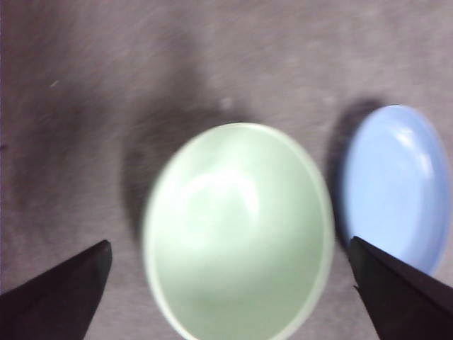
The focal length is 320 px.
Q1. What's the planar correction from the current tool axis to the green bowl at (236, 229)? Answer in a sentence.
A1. Aligning the claw with the green bowl at (236, 229) in the gripper's frame takes 0.3 centimeters to the right and 6.0 centimeters down.

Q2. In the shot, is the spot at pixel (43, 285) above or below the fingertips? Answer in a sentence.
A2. In the shot, the spot at pixel (43, 285) is below the fingertips.

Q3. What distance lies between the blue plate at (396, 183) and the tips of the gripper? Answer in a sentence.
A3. The separation between the fingertips and the blue plate at (396, 183) measures 31.2 centimeters.

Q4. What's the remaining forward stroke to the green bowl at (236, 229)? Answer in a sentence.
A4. To be level with the green bowl at (236, 229), the gripper must still advance 11.3 centimeters.

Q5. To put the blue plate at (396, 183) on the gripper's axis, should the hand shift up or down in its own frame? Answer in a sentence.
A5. To aim directly at the blue plate at (396, 183), the end effector must shift, in its own frame, down.

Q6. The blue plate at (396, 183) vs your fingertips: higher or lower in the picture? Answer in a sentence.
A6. The blue plate at (396, 183) is higher in the picture.

